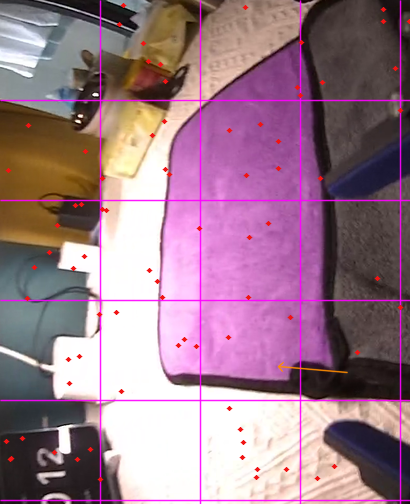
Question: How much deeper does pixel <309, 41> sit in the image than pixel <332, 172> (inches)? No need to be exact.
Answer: 5

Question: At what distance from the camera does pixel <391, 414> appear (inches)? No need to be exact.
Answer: 5

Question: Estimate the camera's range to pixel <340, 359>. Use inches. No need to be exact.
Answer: 6

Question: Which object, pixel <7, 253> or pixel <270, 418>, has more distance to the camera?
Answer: pixel <7, 253>

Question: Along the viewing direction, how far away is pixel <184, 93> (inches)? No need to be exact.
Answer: 16

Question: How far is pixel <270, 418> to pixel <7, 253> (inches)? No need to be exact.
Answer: 19

